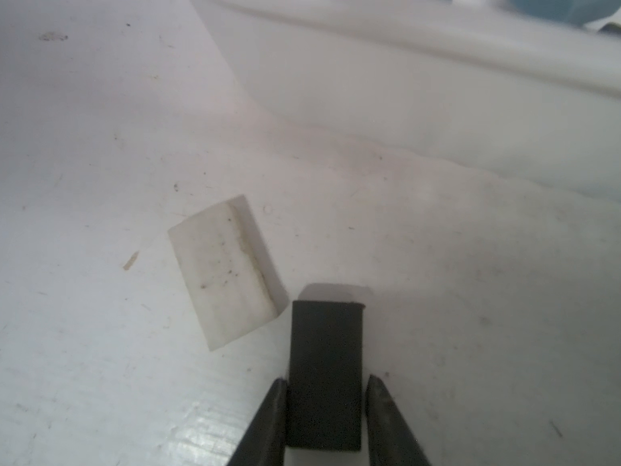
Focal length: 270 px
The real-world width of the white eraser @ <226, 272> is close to 0.026m.
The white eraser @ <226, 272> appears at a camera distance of 0.095m.
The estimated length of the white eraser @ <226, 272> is 0.044m.
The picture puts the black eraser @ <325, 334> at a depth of 0.092m.
